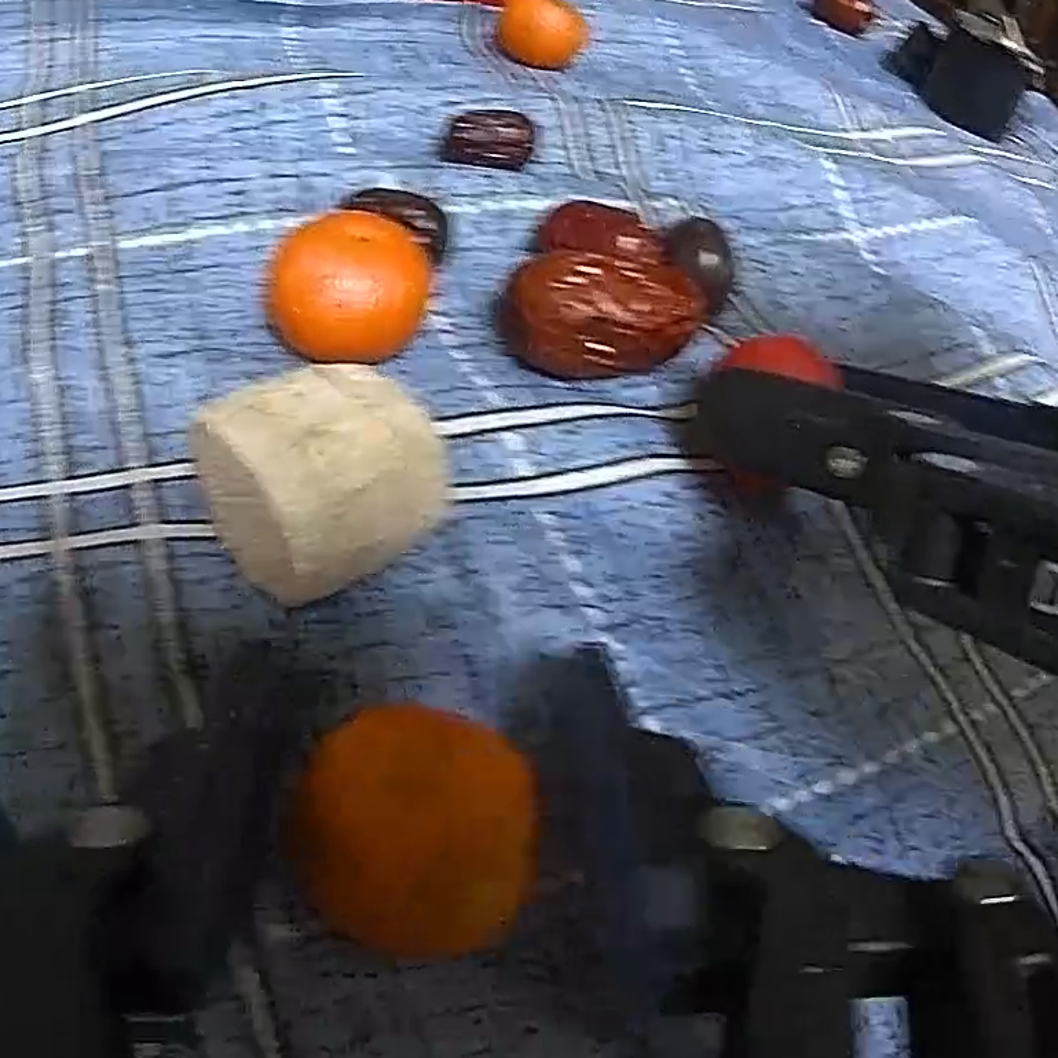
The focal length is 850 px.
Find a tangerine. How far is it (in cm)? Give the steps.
Pixel: (348, 277)
Edges: (266, 286), (429, 286)
Size in the image = 429 - 266 = 163 px
True size ≈ 3.3 cm
Distance = focal length · true size / size in the image = 850 · 3.3 / 163 = 17.2 cm
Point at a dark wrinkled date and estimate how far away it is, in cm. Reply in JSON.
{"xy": [578, 315], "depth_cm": 16.9}
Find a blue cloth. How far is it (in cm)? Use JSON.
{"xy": [73, 147], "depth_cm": 20.7}
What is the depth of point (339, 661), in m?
0.130
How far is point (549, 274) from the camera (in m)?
0.171
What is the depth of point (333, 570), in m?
0.123
